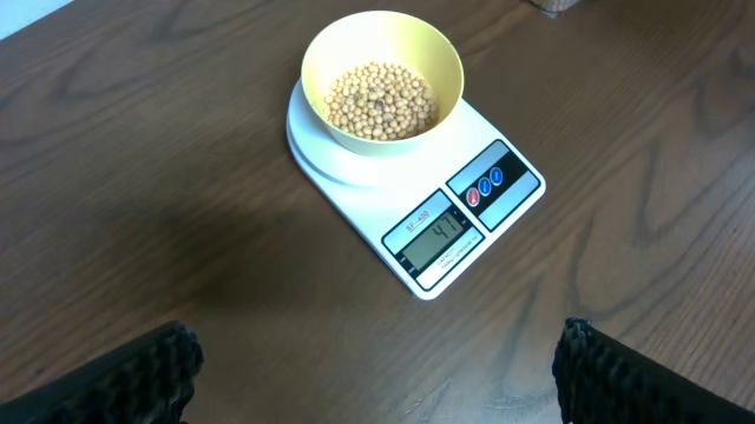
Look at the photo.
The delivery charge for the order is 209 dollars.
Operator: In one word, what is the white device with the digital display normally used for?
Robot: Weighing
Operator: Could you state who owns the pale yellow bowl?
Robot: The photo cannot show that.
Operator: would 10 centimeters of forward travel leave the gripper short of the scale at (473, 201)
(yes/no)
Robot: Yes
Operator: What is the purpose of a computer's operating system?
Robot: An operating system manages a computer's hardware and allows other programs to run.
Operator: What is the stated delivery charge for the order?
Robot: 209 dollars
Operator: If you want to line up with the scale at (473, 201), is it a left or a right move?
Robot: To center on the scale at (473, 201), the arm must translate right.
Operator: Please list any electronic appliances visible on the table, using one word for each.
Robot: Scale
